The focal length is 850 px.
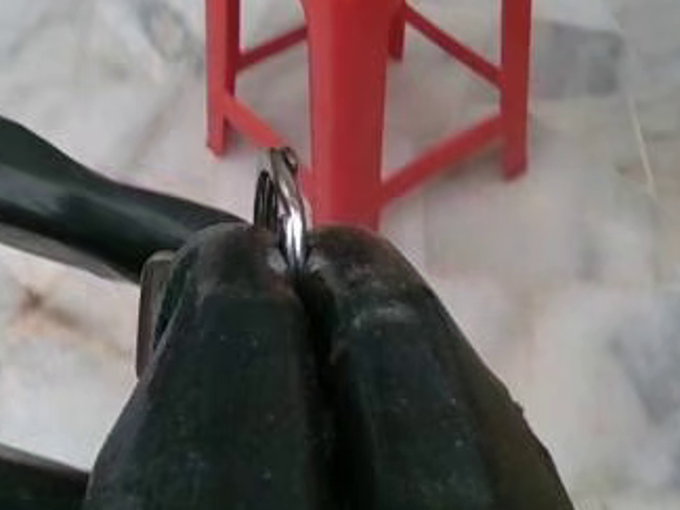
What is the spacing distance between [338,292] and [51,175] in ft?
0.233

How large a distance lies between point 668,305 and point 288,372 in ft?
3.337

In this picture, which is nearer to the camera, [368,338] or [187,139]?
[368,338]

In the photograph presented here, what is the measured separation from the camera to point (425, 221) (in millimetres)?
1085

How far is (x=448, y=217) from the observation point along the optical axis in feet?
3.564

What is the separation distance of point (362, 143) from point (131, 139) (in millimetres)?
433

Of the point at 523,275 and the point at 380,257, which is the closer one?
the point at 380,257

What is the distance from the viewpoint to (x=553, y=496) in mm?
63

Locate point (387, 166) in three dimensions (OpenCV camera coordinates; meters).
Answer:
(0.062, -0.119, 1.129)

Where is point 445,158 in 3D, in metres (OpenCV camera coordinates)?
(0.123, -0.114, 0.998)

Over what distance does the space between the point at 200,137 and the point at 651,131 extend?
0.618 meters

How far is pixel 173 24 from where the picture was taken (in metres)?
1.338

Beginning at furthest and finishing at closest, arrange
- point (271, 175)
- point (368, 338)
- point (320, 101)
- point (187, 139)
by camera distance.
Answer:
1. point (187, 139)
2. point (320, 101)
3. point (271, 175)
4. point (368, 338)

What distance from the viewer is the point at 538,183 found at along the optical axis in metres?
1.119

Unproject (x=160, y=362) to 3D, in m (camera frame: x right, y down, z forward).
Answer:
(-0.014, 0.008, 0.066)

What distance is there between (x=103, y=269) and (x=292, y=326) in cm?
6.7

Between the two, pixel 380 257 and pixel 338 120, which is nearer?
pixel 380 257

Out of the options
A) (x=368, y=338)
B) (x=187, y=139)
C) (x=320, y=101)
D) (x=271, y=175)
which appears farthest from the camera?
(x=187, y=139)

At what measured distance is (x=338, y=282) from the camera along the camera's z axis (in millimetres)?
76

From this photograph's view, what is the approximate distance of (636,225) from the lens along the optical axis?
42.27 inches

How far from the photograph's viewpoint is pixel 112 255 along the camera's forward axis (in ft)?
0.410

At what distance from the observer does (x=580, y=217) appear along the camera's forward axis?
108.3cm
